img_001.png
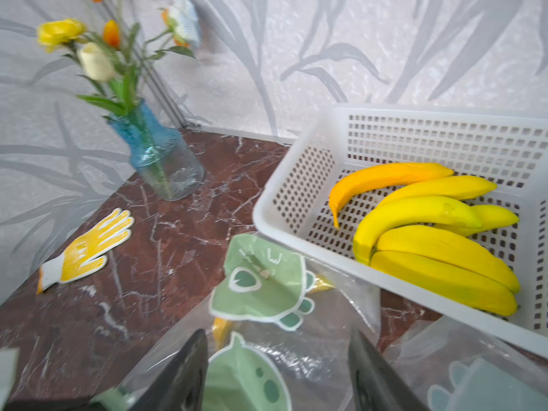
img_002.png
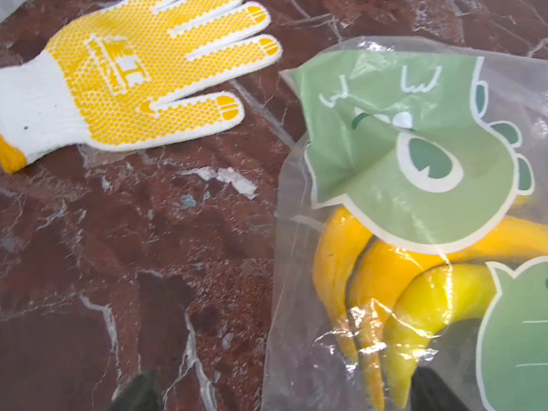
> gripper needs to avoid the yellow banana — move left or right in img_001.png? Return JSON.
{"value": "left"}
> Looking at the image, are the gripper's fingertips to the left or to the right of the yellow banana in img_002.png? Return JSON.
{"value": "left"}
